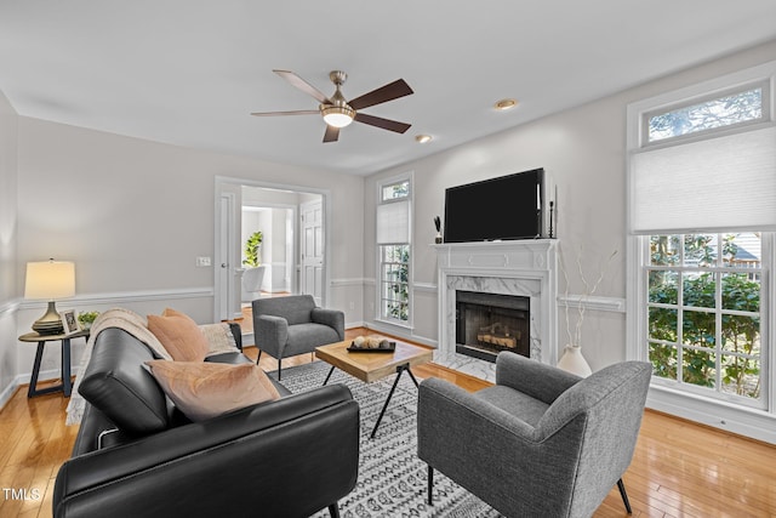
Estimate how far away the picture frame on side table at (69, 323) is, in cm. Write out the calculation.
Edges: (68, 309), (73, 333)
Actual span ≈ 21.7 cm
Apparent span = √((73 − 68)² + (333 − 309)²) = 25 px
Focal length ≈ 350 px
Depth = focal length × actual span / apparent span = 350 × 21.7 / 25 = 303.8 cm
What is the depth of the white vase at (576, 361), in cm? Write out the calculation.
Edges: (558, 360), (592, 373)
Actual span ≈ 31.1 cm
Apparent span = √((592 − 558)² + (373 − 360)²) = 36 px
Depth = focal length × actual span / apparent span = 350 × 31.1 / 36 = 302.4 cm
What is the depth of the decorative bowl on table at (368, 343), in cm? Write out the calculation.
Edges: (347, 346), (396, 346)
Actual span ≈ 38.2 cm
Apparent span = 396 − 347 = 49 px
Depth = focal length × actual span / apparent span = 350 × 38.2 / 49 = 272.9 cm
